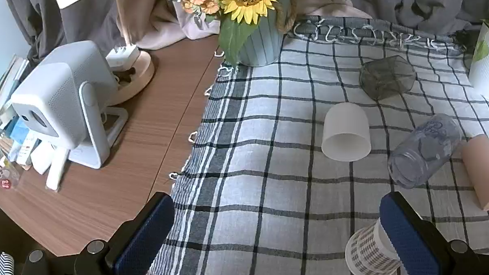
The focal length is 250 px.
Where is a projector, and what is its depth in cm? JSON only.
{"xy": [64, 99], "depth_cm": 26.3}
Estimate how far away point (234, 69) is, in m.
0.513
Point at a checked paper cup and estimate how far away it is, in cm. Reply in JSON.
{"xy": [370, 252], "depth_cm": 20.9}
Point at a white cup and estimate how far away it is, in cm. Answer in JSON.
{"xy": [346, 132], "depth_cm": 31.1}
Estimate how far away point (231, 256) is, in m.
0.270
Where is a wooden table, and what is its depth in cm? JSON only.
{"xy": [88, 205], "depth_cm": 31.2}
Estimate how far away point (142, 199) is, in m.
0.326
